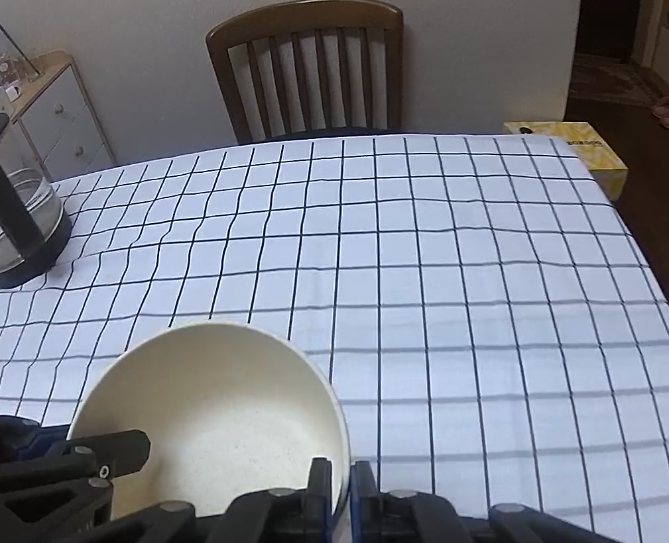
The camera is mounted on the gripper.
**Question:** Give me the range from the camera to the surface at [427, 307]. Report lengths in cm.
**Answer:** Estimated at 42.7 cm.

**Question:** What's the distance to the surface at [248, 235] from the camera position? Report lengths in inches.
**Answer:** Depth: 20.3 in.

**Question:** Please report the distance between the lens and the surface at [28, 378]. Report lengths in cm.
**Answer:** Roughly 42.1 cm from the viewpoint.

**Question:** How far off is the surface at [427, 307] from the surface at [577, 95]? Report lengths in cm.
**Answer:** Estimated: 235.4 cm.

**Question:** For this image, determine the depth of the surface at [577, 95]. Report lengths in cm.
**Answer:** Roughly 222.5 cm from the viewpoint.

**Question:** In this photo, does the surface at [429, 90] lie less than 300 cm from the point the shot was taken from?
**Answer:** Yes.

